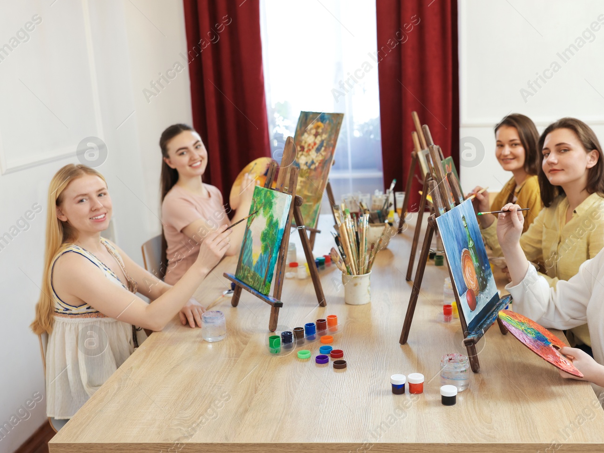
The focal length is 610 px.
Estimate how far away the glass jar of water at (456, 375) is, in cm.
143.3
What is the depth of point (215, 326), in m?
1.760
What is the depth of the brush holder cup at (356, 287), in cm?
203.1
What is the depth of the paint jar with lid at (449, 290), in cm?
202.3
